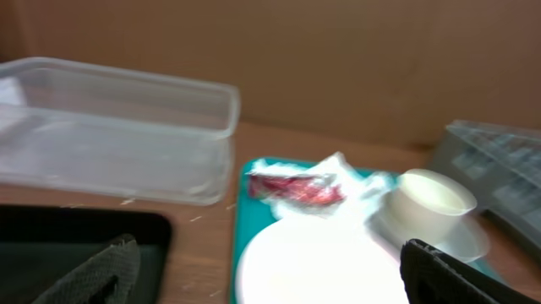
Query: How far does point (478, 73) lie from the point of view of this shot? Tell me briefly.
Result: That's 22.9 inches.
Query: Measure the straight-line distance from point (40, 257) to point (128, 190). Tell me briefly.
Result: 4.4 inches
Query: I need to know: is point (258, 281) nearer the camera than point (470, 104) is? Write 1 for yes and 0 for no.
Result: 1
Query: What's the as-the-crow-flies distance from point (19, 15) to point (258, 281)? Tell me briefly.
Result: The distance is about 26.0 inches.
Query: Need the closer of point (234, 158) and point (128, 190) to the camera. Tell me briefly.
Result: Point (128, 190) is closest.
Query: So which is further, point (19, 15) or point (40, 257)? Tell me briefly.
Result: Point (19, 15) sits farther back.
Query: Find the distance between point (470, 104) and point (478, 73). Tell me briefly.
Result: My estimate is 2.7 inches.
